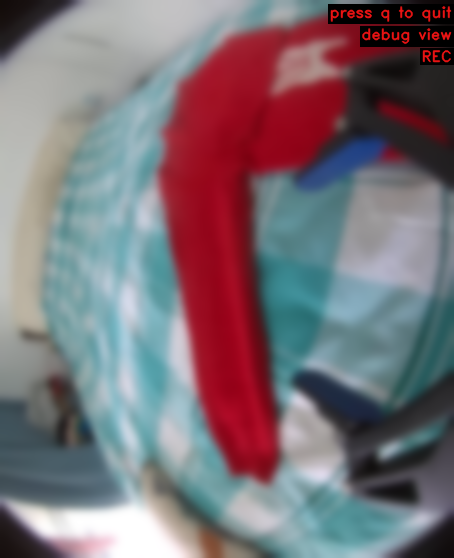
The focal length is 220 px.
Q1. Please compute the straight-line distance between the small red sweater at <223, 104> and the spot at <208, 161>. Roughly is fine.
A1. Approximately 11 centimeters.

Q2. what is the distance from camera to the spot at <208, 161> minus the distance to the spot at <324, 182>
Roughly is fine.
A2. Approximately 14 centimeters.

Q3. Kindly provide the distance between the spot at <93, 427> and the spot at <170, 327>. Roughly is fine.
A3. ~85 centimeters

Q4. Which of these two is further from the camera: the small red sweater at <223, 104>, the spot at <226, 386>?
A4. The small red sweater at <223, 104> is the more distant one.

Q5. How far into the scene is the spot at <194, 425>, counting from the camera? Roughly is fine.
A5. I'd say 22 centimeters.

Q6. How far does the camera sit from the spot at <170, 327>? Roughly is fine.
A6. Somewhere near 26 centimeters.

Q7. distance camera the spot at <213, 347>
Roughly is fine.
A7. The spot at <213, 347> sits about 21 centimeters away.

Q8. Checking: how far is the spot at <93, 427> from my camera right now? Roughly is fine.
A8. About 63 centimeters from the camera.

